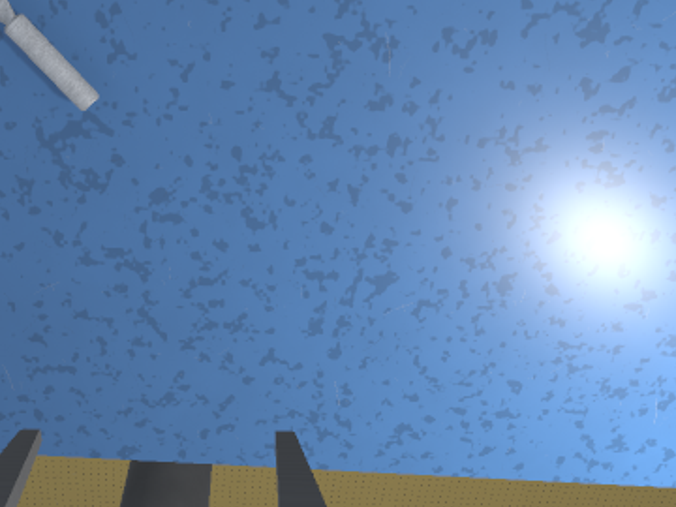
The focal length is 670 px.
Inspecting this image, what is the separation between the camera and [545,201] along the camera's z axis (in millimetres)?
407

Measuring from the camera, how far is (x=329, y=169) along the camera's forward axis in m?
0.383

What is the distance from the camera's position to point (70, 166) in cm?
36.4

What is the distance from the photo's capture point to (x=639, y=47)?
0.376 m

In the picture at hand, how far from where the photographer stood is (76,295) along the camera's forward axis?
1.303ft

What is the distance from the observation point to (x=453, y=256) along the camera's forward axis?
0.415 meters

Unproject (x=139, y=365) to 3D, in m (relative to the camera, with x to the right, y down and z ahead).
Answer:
(-0.128, 0.072, 0.423)

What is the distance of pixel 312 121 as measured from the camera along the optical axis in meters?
0.371

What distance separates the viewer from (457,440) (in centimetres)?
47.6

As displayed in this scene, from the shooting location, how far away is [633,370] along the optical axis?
46.6cm

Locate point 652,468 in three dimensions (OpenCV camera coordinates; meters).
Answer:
(0.221, 0.153, 0.505)

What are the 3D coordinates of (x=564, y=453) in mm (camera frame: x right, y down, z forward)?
(157, 141, 491)
